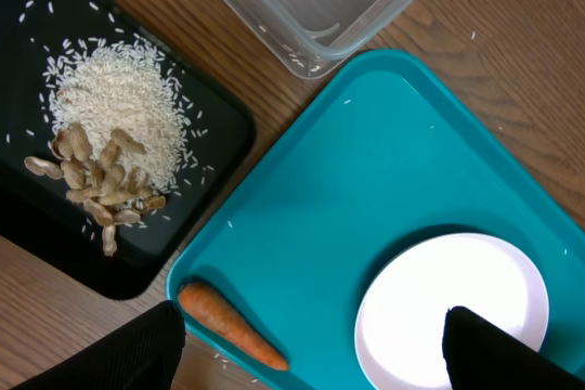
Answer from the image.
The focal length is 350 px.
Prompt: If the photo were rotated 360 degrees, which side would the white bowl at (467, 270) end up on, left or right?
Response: right

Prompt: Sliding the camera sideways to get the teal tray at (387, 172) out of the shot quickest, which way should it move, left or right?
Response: left

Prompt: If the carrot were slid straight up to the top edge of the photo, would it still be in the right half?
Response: no

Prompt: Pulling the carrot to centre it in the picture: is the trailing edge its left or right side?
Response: left

